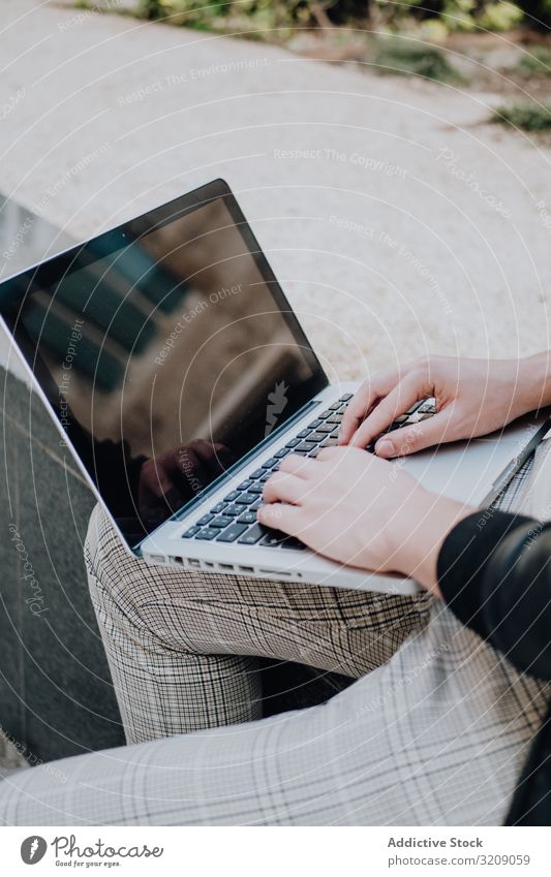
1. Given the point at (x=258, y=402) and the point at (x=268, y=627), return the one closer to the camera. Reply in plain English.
The point at (x=268, y=627).
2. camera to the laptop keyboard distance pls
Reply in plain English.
110.2 cm.
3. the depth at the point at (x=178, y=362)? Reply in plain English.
Depth: 114.2 cm.
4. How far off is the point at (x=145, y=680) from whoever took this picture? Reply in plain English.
It's roughly 110.0 cm from the lens.
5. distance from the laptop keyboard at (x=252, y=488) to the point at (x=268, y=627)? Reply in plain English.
Looks like 13.0 cm.
